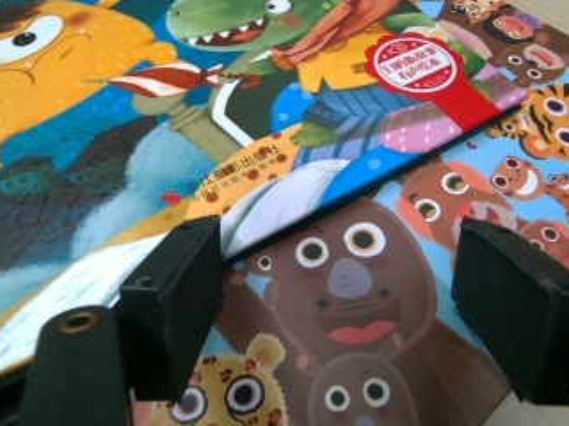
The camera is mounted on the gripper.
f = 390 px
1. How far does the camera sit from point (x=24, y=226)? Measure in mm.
113 mm
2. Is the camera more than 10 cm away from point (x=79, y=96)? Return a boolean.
true
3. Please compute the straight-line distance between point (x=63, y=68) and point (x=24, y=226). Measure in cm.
6.9 cm
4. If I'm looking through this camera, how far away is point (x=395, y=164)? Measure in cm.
12.0 cm
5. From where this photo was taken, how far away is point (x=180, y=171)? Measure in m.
0.122 m
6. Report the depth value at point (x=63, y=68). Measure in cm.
14.9 cm
